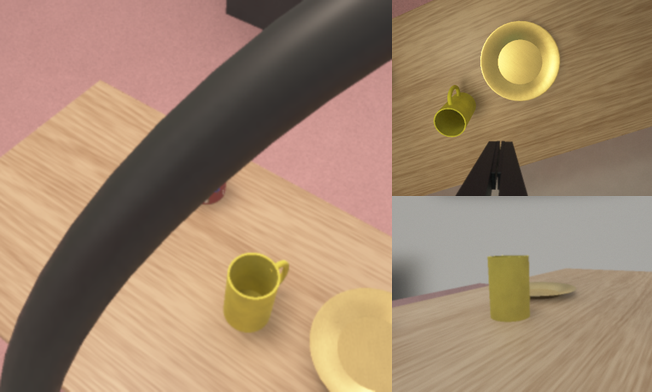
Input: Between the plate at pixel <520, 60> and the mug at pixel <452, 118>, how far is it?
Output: 24.5 centimetres
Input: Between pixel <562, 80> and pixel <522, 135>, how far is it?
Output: 20.6 centimetres
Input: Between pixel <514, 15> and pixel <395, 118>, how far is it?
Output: 45.4 centimetres
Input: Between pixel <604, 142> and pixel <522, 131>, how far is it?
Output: 54.8 centimetres
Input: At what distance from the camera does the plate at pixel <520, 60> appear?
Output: 50.4 centimetres
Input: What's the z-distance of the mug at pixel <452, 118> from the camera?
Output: 52.1 centimetres
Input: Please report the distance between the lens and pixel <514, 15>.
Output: 47.0 centimetres
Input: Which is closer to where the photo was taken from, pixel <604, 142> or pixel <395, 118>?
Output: Pixel <395, 118>
